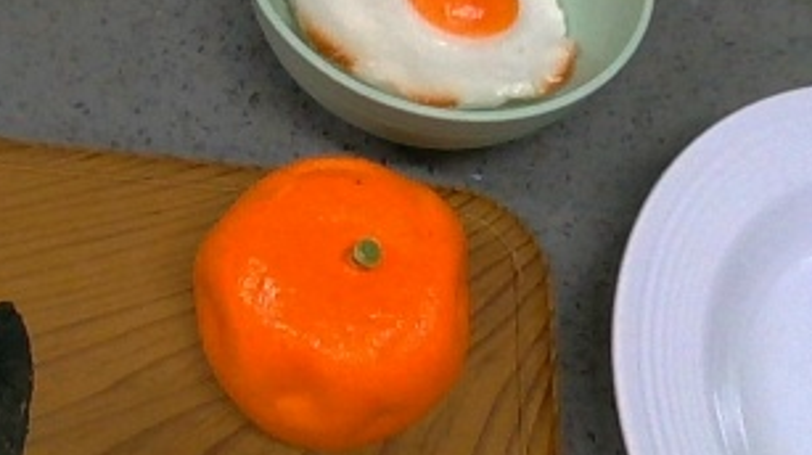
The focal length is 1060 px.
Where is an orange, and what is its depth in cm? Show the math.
Position in the image: (331, 297)
Opposite edges: (322, 157), (341, 447)
Size in the image = √((341 - 322)² + (447 - 157)²) = 291 px
Physical size ≈ 7.4 cm
Depth = focal length · physical size / size in the image = 1060 · 7.4 / 291 = 27.0 cm
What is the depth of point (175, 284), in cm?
31.1
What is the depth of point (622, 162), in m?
0.373
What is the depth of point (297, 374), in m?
0.253
